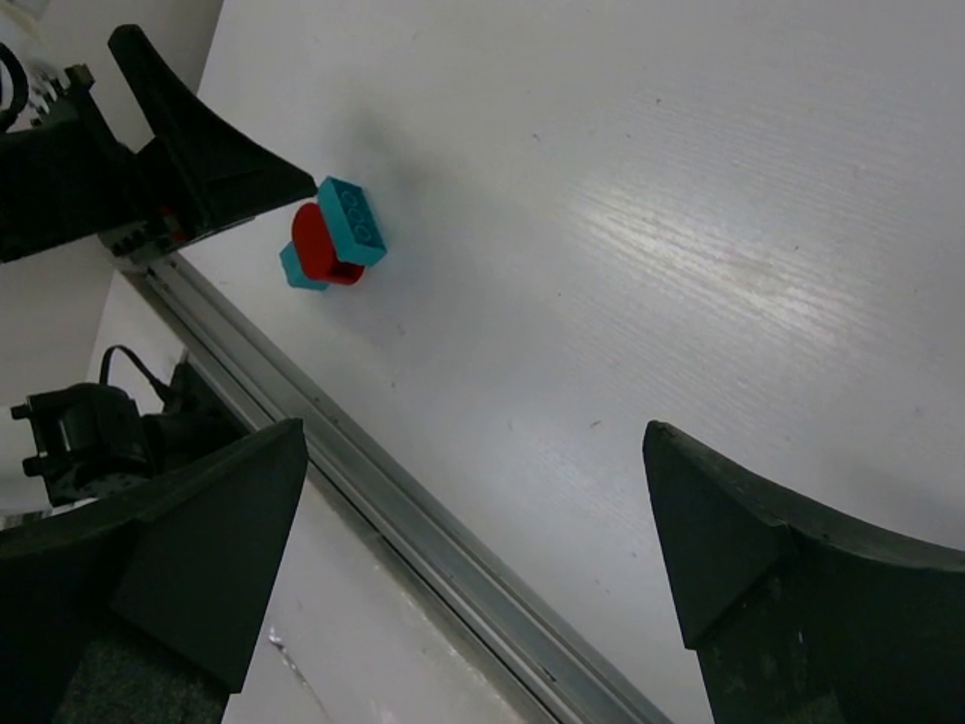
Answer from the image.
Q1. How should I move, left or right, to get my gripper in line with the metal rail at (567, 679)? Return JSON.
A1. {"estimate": "right"}

